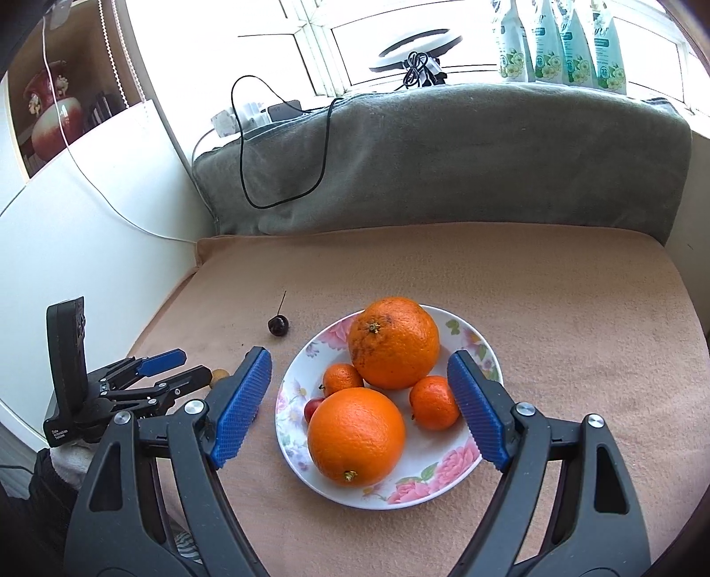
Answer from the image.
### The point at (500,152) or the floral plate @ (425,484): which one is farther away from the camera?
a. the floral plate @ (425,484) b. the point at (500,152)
b.

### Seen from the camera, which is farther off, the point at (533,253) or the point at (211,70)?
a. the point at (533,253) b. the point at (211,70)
b.

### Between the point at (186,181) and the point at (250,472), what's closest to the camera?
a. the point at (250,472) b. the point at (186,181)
a.

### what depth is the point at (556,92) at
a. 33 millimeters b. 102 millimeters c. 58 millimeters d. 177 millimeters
d.

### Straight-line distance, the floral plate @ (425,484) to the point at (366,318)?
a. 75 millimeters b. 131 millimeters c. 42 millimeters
b.

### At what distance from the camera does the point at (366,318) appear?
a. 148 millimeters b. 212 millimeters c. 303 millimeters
b.

